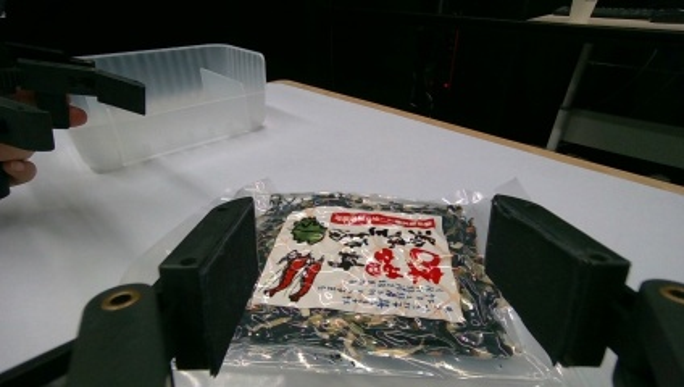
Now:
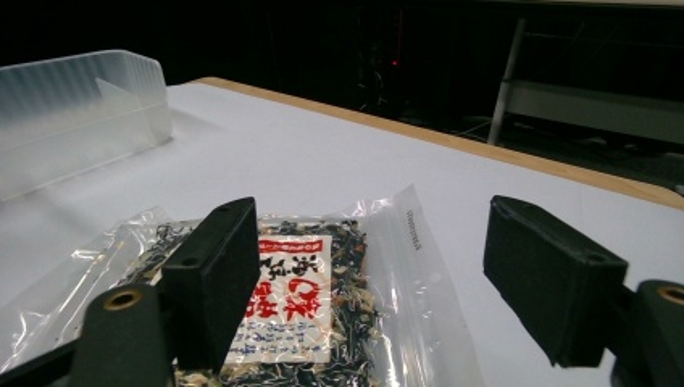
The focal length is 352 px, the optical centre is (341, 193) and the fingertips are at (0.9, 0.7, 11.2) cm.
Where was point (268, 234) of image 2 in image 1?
[378, 210]
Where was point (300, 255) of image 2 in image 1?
[415, 229]
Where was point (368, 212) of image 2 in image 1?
[470, 200]
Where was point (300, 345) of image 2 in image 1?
[432, 305]
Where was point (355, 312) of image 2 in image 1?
[480, 282]
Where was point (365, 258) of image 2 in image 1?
[477, 239]
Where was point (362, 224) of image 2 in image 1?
[466, 211]
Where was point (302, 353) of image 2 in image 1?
[435, 312]
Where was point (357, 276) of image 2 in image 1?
[473, 253]
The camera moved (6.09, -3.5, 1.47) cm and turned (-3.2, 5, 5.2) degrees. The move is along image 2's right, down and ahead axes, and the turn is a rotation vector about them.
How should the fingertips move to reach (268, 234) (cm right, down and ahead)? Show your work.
Match in image 1: (378, 210)
Lens distortion: small
Corrected for the turn = (378, 210) rotated by (3.2, -5, -5.2) degrees = (348, 188)
Shift in x = 348 - 268 = 80 px
Pixels from centre = 348 - 341 = 7 px
Depth = (focal length * move right - pixels from centre * move ahead) / shift = (352 * 6.09 - 7 * 1.47) / 80 = (2143.68 - 10.29) / 80 = 2133.39 / 80 = 26.7 cm
Right of the camera = (x - centre x) * depth / focal length = (268 - 341) * 26.7 / 352 = -5.5 cm
Down from the camera = (y - centre y) * depth / focal length = (234 - 193) * 26.7 / 352 = 3.1 cm
From the fingertips = (right, down, depth) - fingertips = (-5.5, 3.1, 26.7) - (0.9, 0.7, 11.2) = (-6.4, 2.4, 15.5) cm
Is that point where the fingertips would close? no
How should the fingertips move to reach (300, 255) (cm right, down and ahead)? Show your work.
Match in image 1: (415, 229)
Lens distortion: small
Corrected for the turn = (415, 229) rotated by (3.2, -5, -5.2) degrees = (385, 204)
Shift in x = 385 - 300 = 85 px
Pixels from centre = 385 - 341 = 44 px
Depth = (focal length * move right - pixels from centre * move ahead) / shift = (352 * 6.09 - 44 * 1.47) / 85 = (2143.68 - 64.68) / 85 = 2079 / 85 = 24.5 cm
Right of the camera = (x - centre x) * depth / focal length = (300 - 341) * 24.5 / 352 = -2.9 cm
Down from the camera = (y - centre y) * depth / focal length = (255 - 193) * 24.5 / 352 = 4.3 cm
From the fingertips = (right, down, depth) - fingertips = (-2.9, 4.3, 24.5) - (0.9, 0.7, 11.2) = (-3.8, 3.6, 13.3) cm
Is that point where the fingertips would close? no
